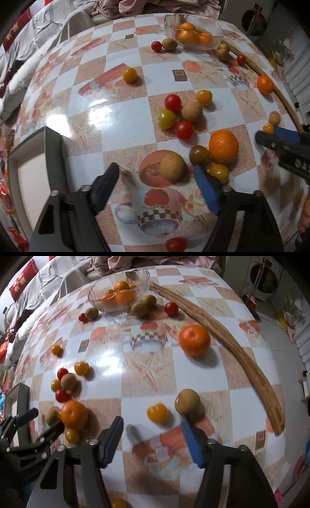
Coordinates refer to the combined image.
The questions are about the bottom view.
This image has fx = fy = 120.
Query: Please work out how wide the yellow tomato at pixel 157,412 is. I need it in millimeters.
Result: Approx. 21 mm
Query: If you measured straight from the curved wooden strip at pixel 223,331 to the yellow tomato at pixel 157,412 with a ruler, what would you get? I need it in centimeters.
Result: Approx. 14.3 cm
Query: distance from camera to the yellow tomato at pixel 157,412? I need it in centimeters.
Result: Approx. 11.5 cm
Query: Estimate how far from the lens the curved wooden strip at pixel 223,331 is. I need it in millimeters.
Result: Approx. 134 mm
